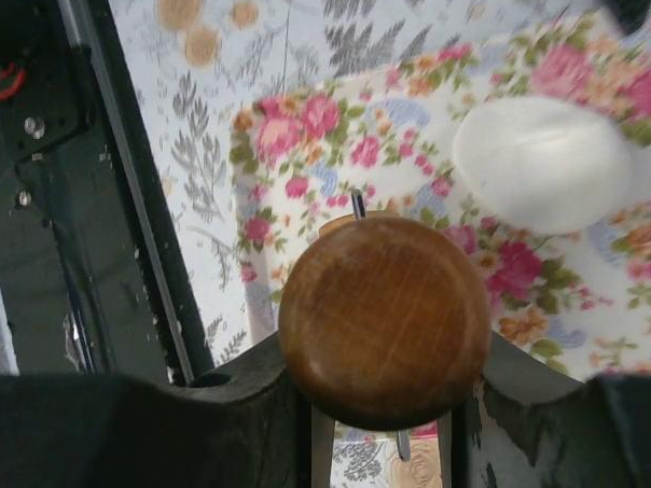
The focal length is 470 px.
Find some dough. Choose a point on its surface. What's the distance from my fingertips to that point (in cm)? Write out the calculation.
Where the fingertips would meet: pixel (386, 292), depth ≈ 14.9 cm
Dough: pixel (541, 151), depth ≈ 25.9 cm
Ahead = object depth - fingertip depth = 25.9 - 14.9 = 11.0 cm
Right of the fingertips ≈ 8.6 cm
Down from the fingertips ≈ -6.5 cm
Distance = √(ahead² + right² + down²) = √(11.0² + 8.6² + (-6.5)²) = 15.4 cm
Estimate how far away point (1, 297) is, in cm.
34.6
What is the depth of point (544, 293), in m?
0.255
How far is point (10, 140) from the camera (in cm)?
35.2
